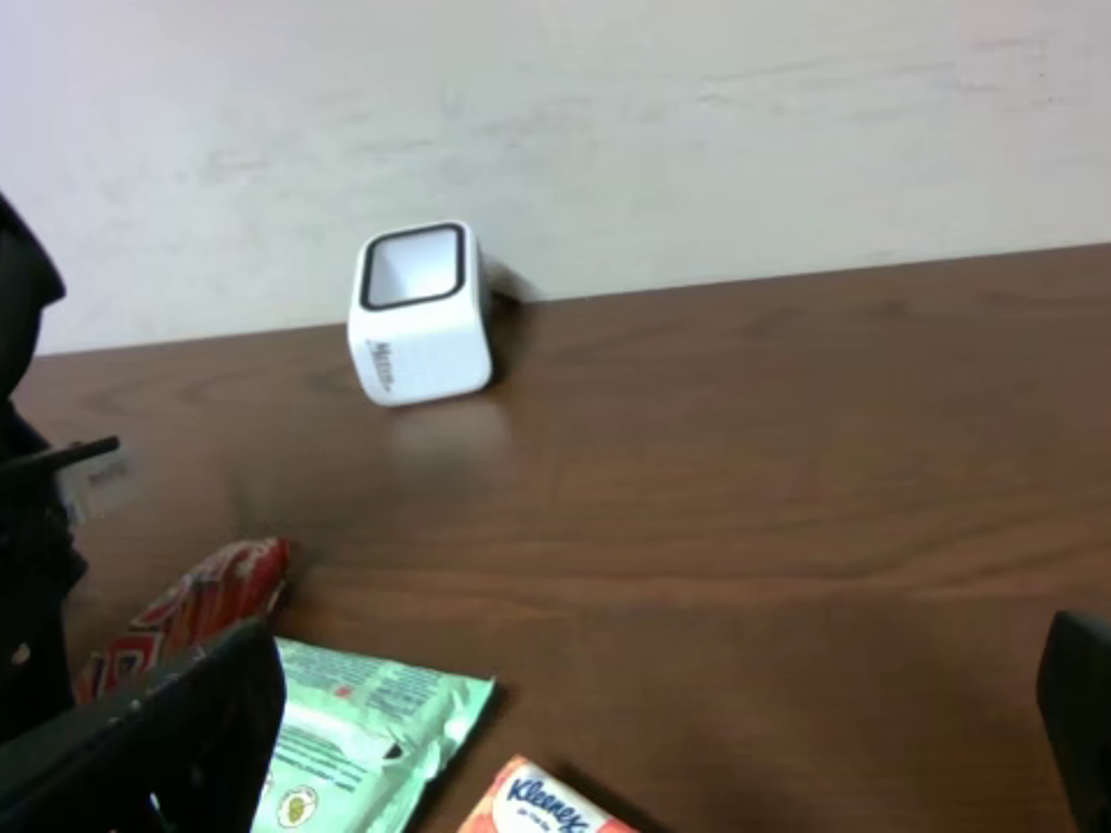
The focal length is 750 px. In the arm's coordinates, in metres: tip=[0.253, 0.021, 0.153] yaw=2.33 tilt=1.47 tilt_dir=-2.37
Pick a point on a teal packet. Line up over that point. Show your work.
Teal packet: pixel (378, 713)
Where the gripper would land: below the image
Gap right in the image: about -0.121 m
Gap up in the image: about 0.111 m
Image right, in the arm's axes = (cos(yaw), sin(yaw)) = (cos(2.33), sin(2.33)) = (-0.688, 0.725)
Image up, in the arm's axes = (-sin(yaw), cos(yaw)) = (-0.725, -0.688)
Move = gap right * image right + gap up * image up = -0.121 * (-0.688, 0.725) + 0.111 * (-0.725, -0.688) = (0.003, -0.164) m
Target = tip + move = (0.253, 0.021) + (0.003, -0.164) = (0.256, -0.143) m
Length of the move = sqrt(0.003^2 + (-0.164)^2) = 0.164 m
Lined up already (within 0.02 m)? 0.164 >= 0.02, so no
